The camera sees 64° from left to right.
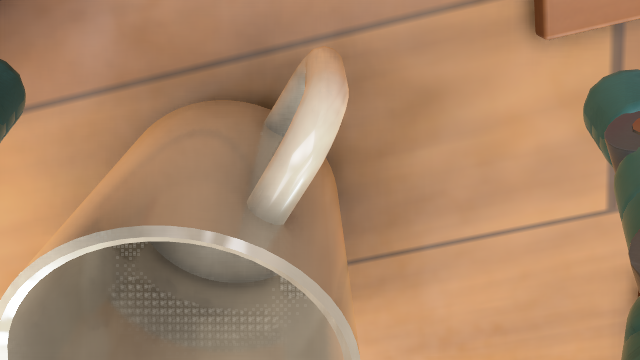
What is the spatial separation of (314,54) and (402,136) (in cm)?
7.2

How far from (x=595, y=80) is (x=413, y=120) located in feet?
0.23

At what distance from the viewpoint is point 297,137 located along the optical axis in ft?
0.37

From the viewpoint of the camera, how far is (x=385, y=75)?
191 mm

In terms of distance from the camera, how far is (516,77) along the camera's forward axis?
19.2cm

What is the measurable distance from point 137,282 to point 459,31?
0.15m

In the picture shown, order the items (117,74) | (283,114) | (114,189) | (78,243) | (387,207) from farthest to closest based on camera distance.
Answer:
1. (387,207)
2. (117,74)
3. (283,114)
4. (114,189)
5. (78,243)

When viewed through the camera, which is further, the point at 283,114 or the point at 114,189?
the point at 283,114

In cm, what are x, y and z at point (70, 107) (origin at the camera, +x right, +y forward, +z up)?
(-9.6, 19.5, 2.8)

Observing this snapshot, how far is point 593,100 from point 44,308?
0.15 m

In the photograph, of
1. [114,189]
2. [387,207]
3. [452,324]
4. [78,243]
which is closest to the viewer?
[78,243]

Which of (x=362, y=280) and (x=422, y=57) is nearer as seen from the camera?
(x=422, y=57)

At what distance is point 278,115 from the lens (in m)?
0.17

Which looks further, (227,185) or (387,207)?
(387,207)

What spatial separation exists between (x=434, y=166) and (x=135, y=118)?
120 mm

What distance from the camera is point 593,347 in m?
0.26

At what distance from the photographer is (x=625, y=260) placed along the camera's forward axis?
0.23 metres

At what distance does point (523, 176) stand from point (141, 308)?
0.16 meters

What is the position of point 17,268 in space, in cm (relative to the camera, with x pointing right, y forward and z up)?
(-13.6, 22.9, -4.0)

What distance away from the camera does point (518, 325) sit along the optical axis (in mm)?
248

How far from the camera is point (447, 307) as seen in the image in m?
0.24

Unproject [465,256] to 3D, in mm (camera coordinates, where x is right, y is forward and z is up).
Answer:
(66, 229, -34)

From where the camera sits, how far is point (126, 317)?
0.18 metres
